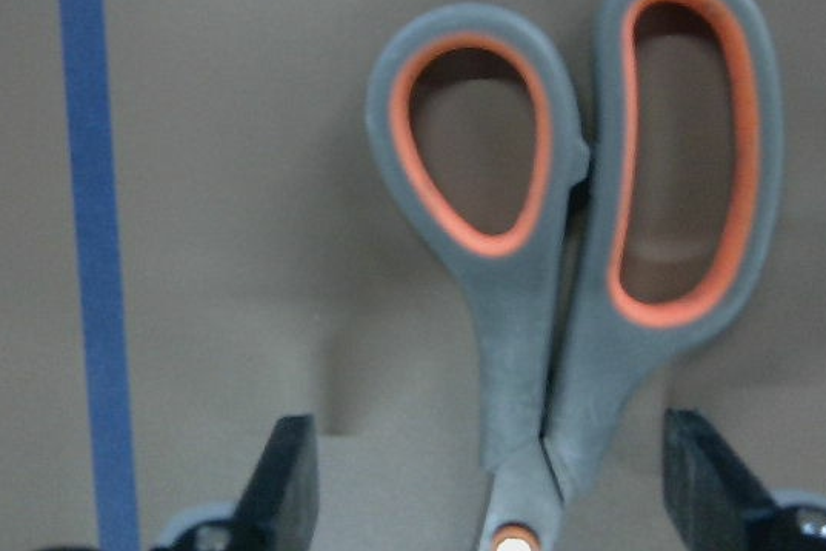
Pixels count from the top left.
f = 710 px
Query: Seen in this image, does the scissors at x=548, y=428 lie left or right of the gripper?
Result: right
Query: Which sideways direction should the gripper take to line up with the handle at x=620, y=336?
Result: right
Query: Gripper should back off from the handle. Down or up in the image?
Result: down
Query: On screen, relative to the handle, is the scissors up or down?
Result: down
